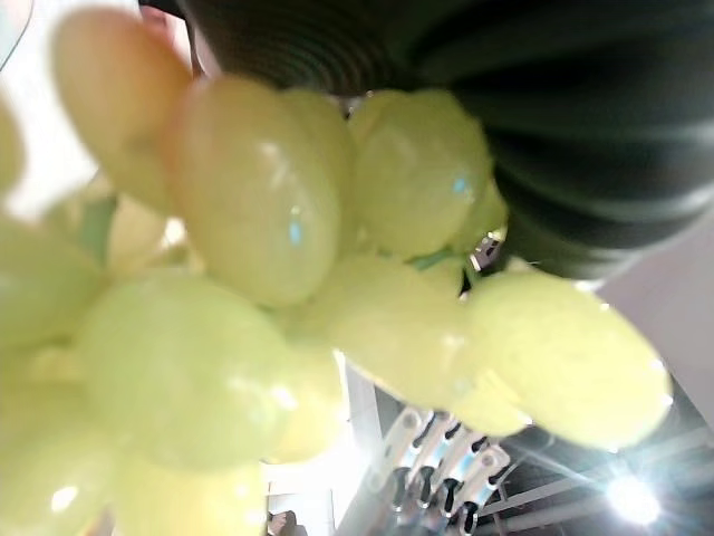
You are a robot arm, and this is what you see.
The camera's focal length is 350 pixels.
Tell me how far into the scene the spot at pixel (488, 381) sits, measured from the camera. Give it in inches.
Around 2.6 in.

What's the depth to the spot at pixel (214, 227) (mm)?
About 61 mm from the camera.

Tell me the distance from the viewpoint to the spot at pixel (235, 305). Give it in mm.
63 mm or so.

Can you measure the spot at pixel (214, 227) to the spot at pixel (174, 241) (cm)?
Just about 0.8 cm.

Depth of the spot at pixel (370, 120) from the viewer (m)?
Maybe 0.066 m.

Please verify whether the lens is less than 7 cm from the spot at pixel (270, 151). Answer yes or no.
yes

